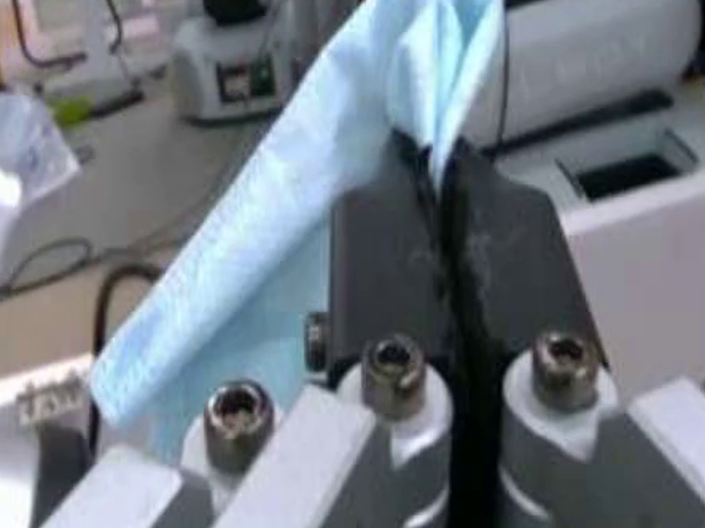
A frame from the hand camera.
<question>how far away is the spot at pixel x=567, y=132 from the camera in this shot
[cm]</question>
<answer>114.3 centimetres from the camera.</answer>
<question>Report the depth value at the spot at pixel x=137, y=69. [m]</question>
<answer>Roughly 2.675 metres.</answer>
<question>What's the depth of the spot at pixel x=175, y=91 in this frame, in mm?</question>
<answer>Depth: 2273 millimetres.</answer>
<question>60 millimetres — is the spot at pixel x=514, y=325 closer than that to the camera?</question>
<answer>No</answer>
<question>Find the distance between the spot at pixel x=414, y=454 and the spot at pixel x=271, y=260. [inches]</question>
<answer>About 2.6 inches apart.</answer>
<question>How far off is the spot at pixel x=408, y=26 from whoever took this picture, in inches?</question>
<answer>The spot at pixel x=408, y=26 sits about 5.5 inches away.</answer>
